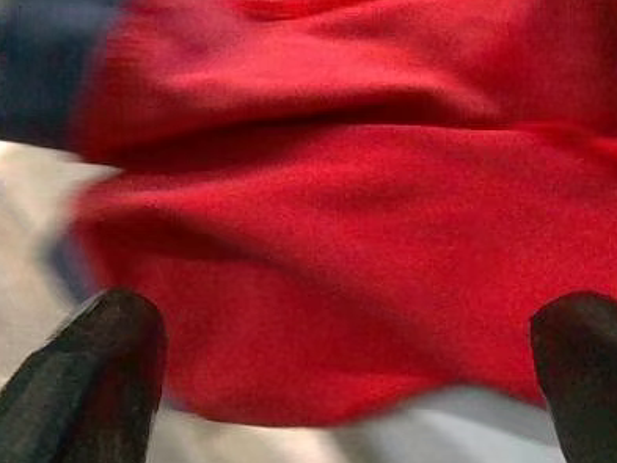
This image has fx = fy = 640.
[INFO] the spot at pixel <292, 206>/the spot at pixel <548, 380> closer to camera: The spot at pixel <548, 380>.
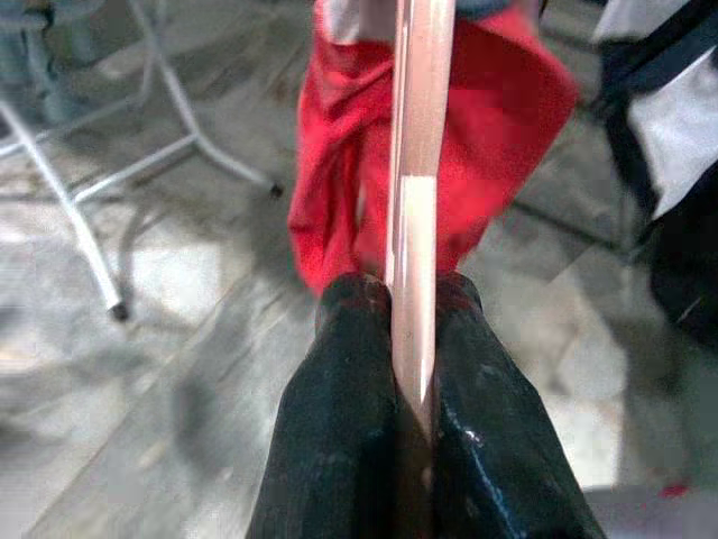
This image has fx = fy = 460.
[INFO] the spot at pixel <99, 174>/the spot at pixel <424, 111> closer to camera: The spot at pixel <424, 111>.
